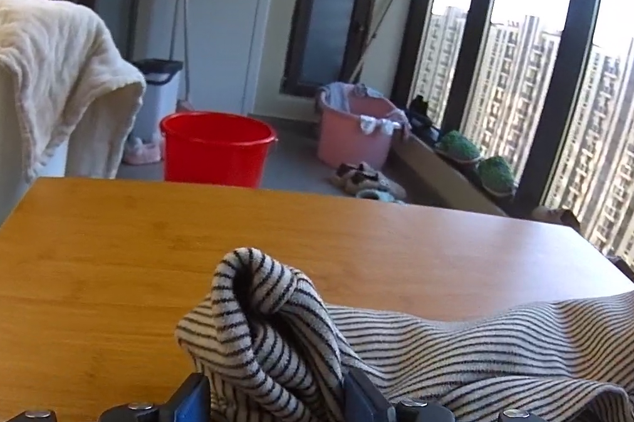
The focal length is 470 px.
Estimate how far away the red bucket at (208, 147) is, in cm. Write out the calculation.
Real size ~ 27.7 cm
Edge pixels: (165, 144), (267, 152)
Apparent size = sqrt((267 - 165)**2 + (152 - 144)**2) = 102 px
Depth = focal length * real size / apparent size = 470 * 27.7 / 102 = 127.6 cm
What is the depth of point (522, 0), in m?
1.44
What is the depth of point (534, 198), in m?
1.37
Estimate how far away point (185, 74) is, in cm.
212.4
